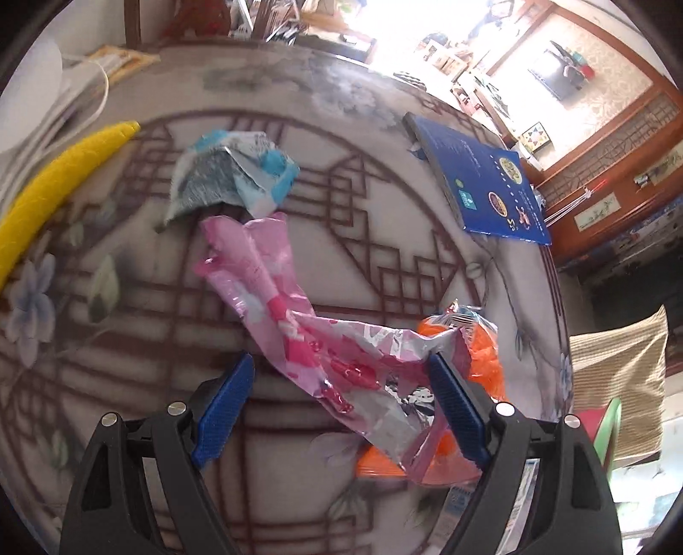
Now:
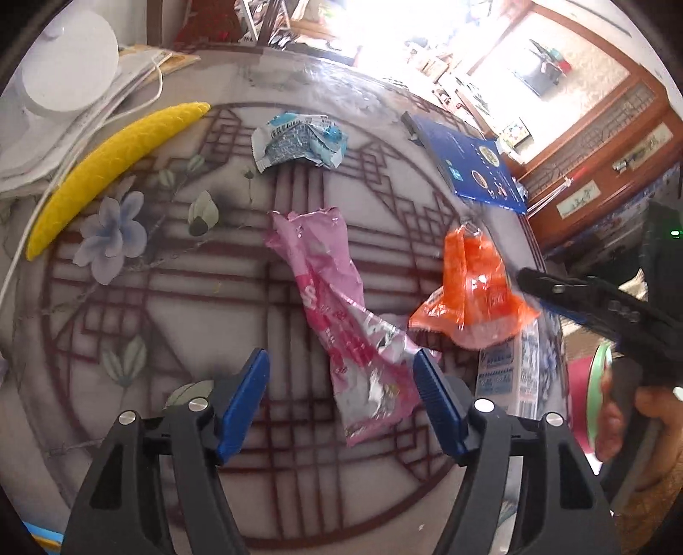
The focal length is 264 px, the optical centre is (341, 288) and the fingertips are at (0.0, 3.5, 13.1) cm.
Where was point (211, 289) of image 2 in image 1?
[111, 394]
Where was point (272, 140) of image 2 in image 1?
[189, 174]
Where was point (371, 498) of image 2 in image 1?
out of view
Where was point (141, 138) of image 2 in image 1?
[46, 189]
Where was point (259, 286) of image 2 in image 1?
[158, 395]
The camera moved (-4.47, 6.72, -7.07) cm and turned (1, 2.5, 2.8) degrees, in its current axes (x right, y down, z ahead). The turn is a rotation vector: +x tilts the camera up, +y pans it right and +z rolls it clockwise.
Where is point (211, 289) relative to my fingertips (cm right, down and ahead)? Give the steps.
Match in image 1: (111, 394)
Lens distortion: too large to triangulate
Depth by eye ≈ 16.0 cm
Right of the camera ≈ -8.7 cm
Down from the camera ≈ 0.1 cm
Offset = (right, down, depth) - fingertips = (-8.7, 0.1, 16.0) - (0.0, 3.5, 13.1) = (-8.7, -3.4, 2.9) cm
Is that point where the fingertips would close? no
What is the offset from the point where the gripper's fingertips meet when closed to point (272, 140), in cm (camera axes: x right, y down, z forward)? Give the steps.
Match in image 1: (189, 174)
Lens distortion: too large to triangulate
Depth by eye ≈ 20.3 cm
Right of the camera ≈ -6.2 cm
Down from the camera ≈ -13.2 cm
Offset = (right, down, depth) - fingertips = (-6.2, -13.2, 20.3) - (0.0, 3.5, 13.1) = (-6.2, -16.7, 7.2) cm
Is that point where the fingertips would close? no
